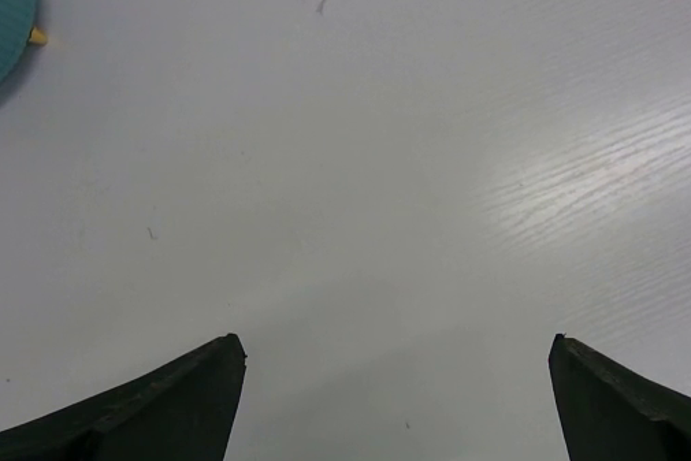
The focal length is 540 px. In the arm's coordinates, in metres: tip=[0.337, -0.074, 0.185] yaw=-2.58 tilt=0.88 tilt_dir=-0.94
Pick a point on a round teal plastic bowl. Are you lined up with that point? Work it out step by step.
Round teal plastic bowl: pixel (10, 4)
Spot straight below the gripper: (429, 315)
Error right in the picture ≈ -0.226 m
Error up in the picture ≈ 0.173 m
Picture right, in the arm's axes = (cos(yaw), sin(yaw)) = (cos(-2.58), sin(-2.58)) = (-0.846, -0.533)
Picture up, in the arm's axes = (-sin(yaw), cos(yaw)) = (0.533, -0.846)
Move = error right × picture right + error up × picture up = -0.226 × (-0.846, -0.533) + 0.173 × (0.533, -0.846) = (0.283, -0.026) m
Target = tip + move = (0.337, -0.074) + (0.283, -0.026) = (0.620, -0.100) m
Length of the move = √(0.283² + (-0.026)²) = 0.284 m
Lined up (within 0.02 m)? 0.284 ≥ 0.02, so no
